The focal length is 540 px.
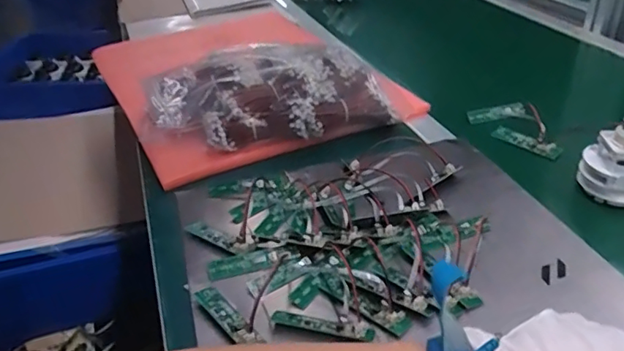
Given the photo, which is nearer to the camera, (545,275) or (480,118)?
(545,275)

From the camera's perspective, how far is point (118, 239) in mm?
817

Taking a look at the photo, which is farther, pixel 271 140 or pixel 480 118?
pixel 480 118

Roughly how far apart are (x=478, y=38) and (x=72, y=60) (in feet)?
3.85

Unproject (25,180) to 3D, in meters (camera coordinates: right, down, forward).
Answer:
(-0.611, 0.010, 1.137)

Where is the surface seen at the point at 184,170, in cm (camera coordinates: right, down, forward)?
(-14.4, -0.6, 60.7)

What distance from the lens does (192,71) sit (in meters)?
0.70

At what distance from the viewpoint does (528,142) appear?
26.73 inches

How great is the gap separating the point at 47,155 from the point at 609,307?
3.461 ft

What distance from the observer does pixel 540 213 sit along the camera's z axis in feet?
1.82

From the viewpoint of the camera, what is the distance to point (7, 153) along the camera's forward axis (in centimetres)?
111.0

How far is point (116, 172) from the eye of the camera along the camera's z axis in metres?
1.15

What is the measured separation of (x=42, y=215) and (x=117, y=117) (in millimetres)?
277

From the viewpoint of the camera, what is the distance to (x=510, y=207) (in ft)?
1.87

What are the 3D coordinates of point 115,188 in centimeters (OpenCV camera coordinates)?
(-42.7, 2.8, 117.0)

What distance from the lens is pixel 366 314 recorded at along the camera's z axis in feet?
1.45

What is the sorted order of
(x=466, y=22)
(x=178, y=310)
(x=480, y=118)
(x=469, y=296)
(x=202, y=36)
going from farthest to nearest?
(x=466, y=22) → (x=202, y=36) → (x=480, y=118) → (x=178, y=310) → (x=469, y=296)

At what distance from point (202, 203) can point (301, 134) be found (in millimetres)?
156

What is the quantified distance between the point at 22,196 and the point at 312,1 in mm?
804

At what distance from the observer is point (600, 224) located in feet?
3.37

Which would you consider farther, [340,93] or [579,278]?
[340,93]

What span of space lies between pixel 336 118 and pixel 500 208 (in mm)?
224

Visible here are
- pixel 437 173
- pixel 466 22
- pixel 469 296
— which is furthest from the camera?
pixel 466 22
